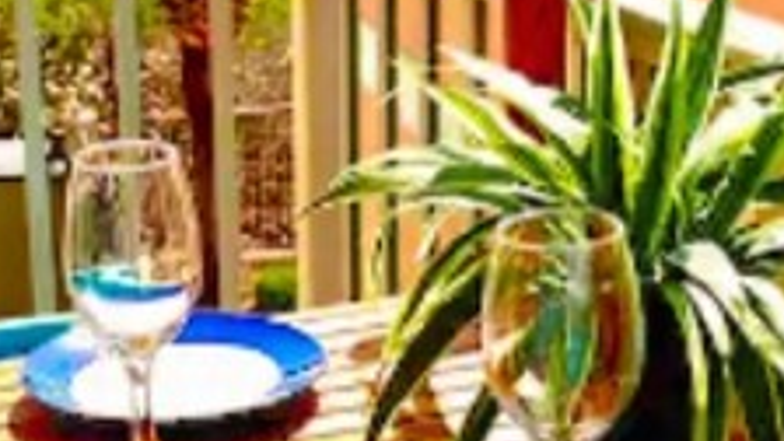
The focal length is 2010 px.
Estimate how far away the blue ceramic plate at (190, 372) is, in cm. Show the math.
Edges: (25, 394), (326, 355)
True span ≈ 27.5 cm
Apparent span = sqrt((326 - 25)^2 + (394 - 355)^2) = 304 px
Depth = focal length * true span / apparent span = 2010 * 27.5 / 304 = 181.8 cm
